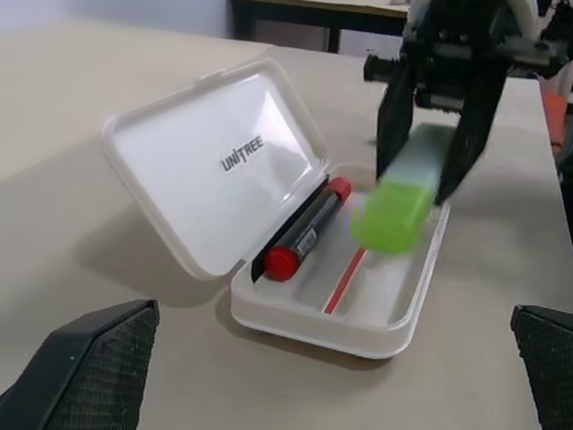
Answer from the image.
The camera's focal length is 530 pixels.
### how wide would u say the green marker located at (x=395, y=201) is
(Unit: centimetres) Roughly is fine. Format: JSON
{"answer_cm": 3}

